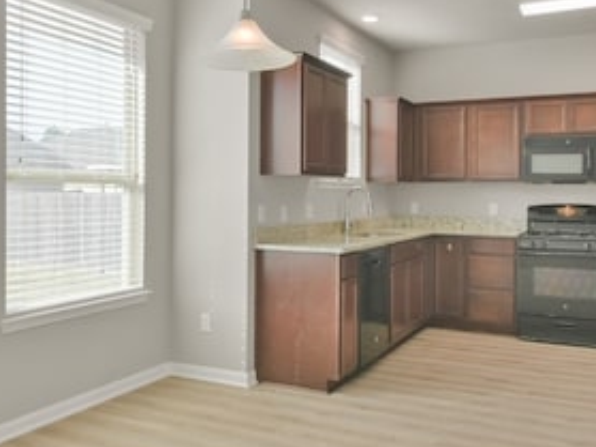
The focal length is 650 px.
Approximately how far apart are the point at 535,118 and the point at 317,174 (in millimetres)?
2607

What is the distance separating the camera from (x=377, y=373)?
4.69 meters

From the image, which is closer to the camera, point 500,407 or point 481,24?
point 500,407

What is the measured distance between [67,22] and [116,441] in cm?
233

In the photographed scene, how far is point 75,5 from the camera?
3732 millimetres

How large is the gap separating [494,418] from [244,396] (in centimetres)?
152

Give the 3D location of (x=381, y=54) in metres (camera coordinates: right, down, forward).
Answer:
(0.86, -1.75, 6.66)

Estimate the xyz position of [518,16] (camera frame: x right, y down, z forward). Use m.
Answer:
(1.89, -1.78, 5.50)

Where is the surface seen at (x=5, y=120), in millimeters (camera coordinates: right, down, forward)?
(-1505, -532, 3369)

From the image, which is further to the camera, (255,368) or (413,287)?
(413,287)

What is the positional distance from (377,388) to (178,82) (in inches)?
97.9

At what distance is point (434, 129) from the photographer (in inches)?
258

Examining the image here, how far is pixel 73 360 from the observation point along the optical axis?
3.86 metres

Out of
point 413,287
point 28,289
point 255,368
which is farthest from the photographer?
point 413,287

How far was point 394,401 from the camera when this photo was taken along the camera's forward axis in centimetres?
406

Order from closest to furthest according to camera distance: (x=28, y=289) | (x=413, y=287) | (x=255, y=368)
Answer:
(x=28, y=289)
(x=255, y=368)
(x=413, y=287)

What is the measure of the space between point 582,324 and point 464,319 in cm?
104

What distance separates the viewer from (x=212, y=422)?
12.0ft

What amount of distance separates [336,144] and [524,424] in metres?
2.38

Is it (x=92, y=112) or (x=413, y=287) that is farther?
(x=413, y=287)

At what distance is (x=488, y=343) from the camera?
221 inches

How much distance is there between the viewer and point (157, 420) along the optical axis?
3.70 metres

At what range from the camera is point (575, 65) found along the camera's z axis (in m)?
6.19
